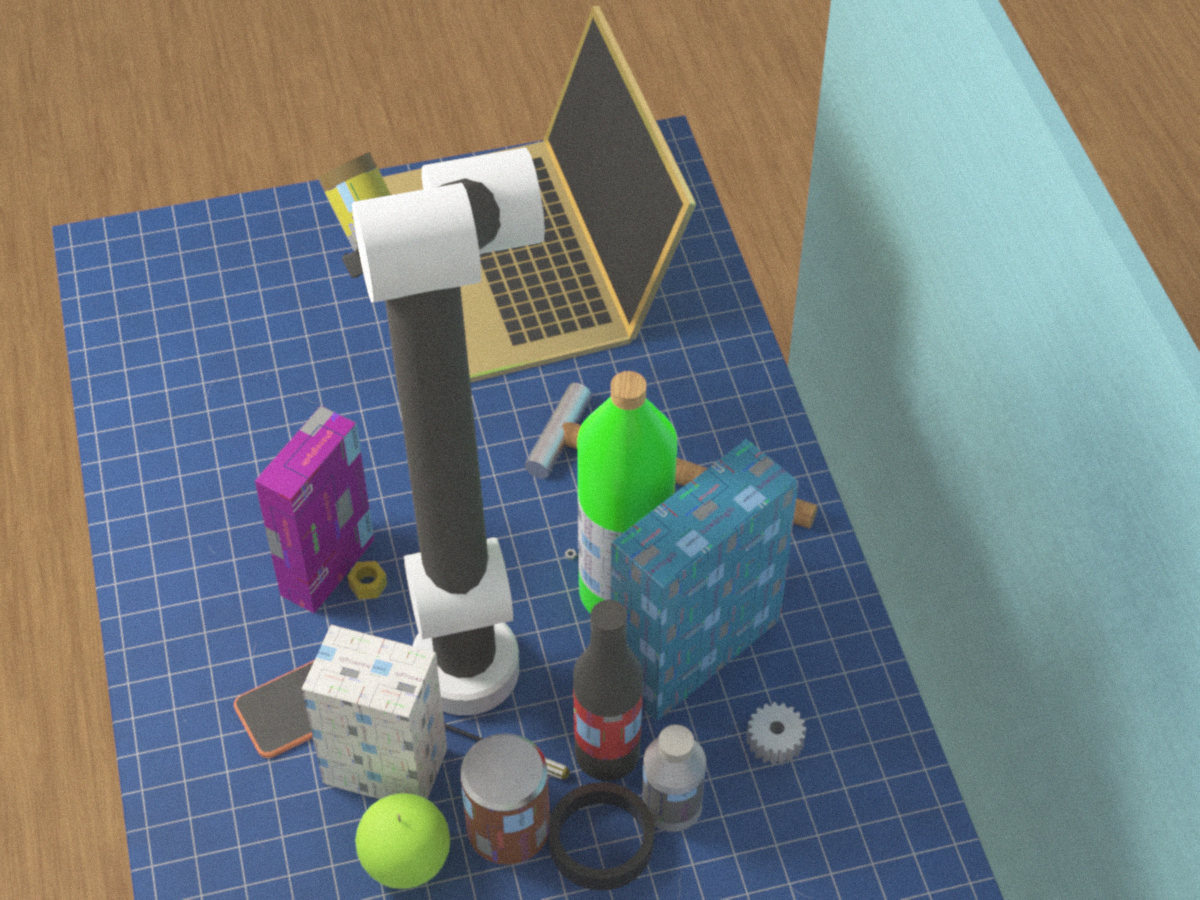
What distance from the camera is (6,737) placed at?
280.0cm

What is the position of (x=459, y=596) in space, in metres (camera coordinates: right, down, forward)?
(-0.122, 0.127, 1.753)

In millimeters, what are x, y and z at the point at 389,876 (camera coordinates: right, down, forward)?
(-180, 365, 1721)

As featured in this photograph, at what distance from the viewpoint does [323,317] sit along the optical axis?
85.51 inches

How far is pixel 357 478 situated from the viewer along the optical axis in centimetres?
189.7

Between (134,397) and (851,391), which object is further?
(851,391)

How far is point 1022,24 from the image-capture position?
371.7 cm

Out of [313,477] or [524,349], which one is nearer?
[313,477]

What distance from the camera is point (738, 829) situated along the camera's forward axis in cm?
180.1

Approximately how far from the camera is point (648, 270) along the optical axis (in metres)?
2.092

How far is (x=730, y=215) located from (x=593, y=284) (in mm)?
1273

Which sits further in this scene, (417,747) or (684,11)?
(684,11)

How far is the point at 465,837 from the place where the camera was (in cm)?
179.6

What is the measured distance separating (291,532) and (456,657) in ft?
0.621

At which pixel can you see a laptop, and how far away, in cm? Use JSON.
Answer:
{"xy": [589, 225], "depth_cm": 221.8}

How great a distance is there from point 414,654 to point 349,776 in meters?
0.159

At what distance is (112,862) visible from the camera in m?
2.685

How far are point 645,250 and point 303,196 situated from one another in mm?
434
